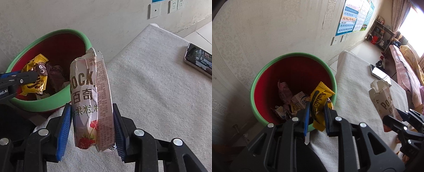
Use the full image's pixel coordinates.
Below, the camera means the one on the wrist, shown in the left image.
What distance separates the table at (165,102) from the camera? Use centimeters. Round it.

It's 23 cm away.

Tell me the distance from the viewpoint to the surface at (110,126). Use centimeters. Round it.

Roughly 10 cm from the viewpoint.

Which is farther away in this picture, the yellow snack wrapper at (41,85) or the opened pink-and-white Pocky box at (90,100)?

The yellow snack wrapper, it's more distant.

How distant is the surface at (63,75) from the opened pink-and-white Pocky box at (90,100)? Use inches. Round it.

Roughly 15 in.

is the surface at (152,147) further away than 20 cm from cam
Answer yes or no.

No

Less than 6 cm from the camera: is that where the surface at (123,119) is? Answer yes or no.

No

